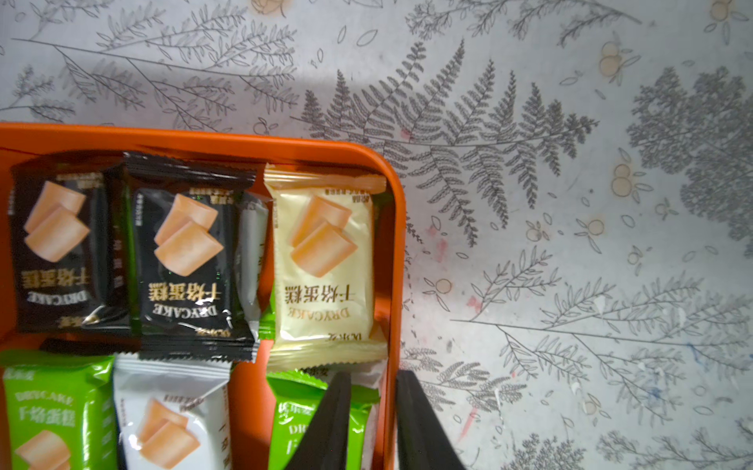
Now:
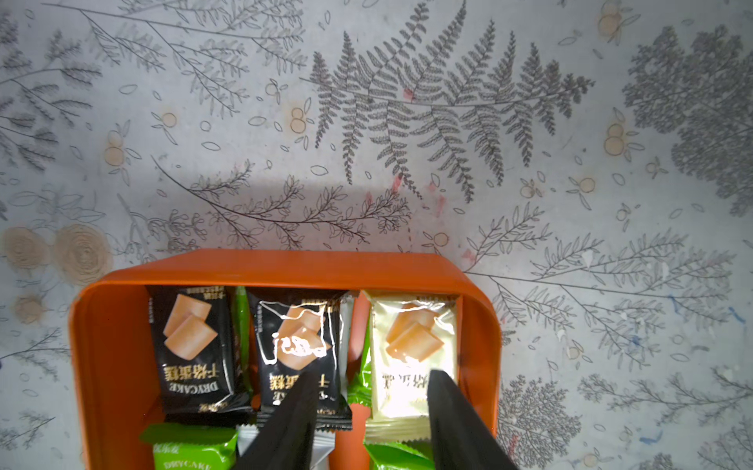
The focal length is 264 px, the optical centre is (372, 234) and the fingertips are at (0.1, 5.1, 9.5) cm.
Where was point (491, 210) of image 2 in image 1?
[496, 254]
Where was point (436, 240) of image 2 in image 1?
[438, 287]
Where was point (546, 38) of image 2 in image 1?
[547, 78]
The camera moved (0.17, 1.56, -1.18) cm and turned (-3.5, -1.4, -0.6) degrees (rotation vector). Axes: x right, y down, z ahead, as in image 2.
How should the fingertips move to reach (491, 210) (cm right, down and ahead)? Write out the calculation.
Match in image 1: (496, 254)
Lens distortion: small, but non-square pixels can throw off triangulation
Estimated depth ≈ 15.7 cm
Right of the camera = (x - centre x) * depth / focal length = (491 - 372) * 15.7 / 264 = 7.1 cm
Down from the camera = (y - centre y) * depth / focal length = (210 - 234) * 15.7 / 264 = -1.4 cm
Offset = (right, down, depth) - fingertips = (7.1, -1.4, 15.7) - (0.1, 5.1, 9.5) = (7.0, -6.5, 6.2) cm
Would the fingertips close on that exact spot? no
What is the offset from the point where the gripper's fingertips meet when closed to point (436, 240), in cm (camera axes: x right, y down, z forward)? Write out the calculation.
Match in image 1: (438, 287)
Lens distortion: small, but non-square pixels can throw off triangulation
Estimated depth ≈ 16.0 cm
Right of the camera = (x - centre x) * depth / focal length = (436 - 372) * 16.0 / 264 = 3.9 cm
Down from the camera = (y - centre y) * depth / focal length = (240 - 234) * 16.0 / 264 = 0.4 cm
Offset = (right, down, depth) - fingertips = (3.9, 0.4, 16.0) - (0.1, 5.1, 9.5) = (3.8, -4.7, 6.5) cm
Would the fingertips close on that exact spot? no
